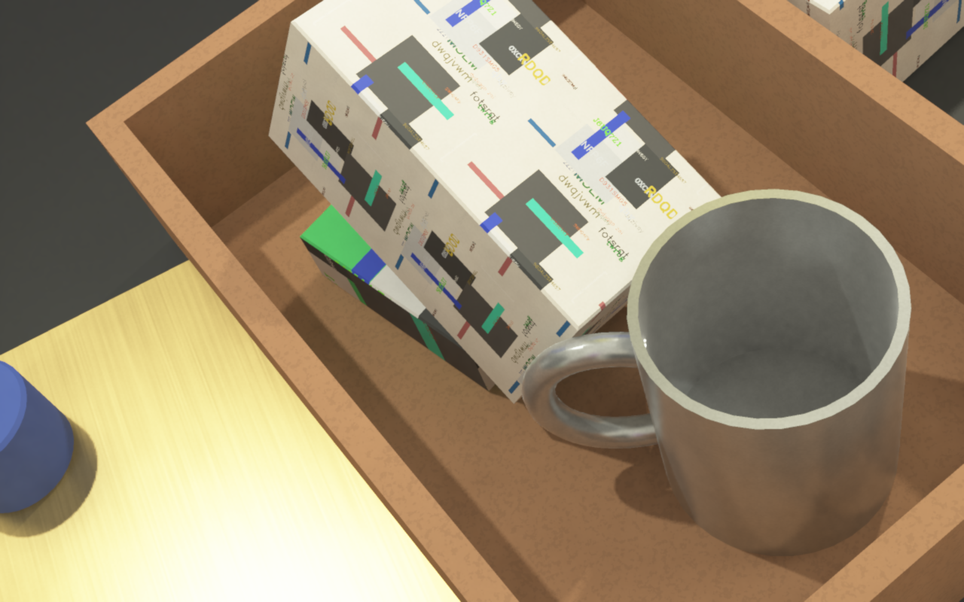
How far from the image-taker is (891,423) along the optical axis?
1.252 ft

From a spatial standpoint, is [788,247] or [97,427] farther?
[97,427]

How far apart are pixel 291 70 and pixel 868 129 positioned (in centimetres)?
18.1

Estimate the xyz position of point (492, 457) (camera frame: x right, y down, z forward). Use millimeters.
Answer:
(4, 53, 464)

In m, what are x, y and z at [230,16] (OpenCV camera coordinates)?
(-0.111, -0.126, 0.607)

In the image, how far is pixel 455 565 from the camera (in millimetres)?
369

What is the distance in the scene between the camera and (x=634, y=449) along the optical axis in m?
0.454

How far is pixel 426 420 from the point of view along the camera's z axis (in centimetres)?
47.7

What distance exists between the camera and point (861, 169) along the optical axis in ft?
1.487

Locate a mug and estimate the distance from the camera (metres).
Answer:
(757, 348), 0.457 metres

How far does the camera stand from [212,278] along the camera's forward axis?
0.437m

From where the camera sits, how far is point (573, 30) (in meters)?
0.554

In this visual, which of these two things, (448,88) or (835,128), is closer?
(448,88)

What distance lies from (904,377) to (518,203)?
0.117 m

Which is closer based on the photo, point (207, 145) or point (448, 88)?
point (448, 88)

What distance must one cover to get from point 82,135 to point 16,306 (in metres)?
0.085

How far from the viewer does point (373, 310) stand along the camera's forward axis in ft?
1.652

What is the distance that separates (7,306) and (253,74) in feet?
0.471
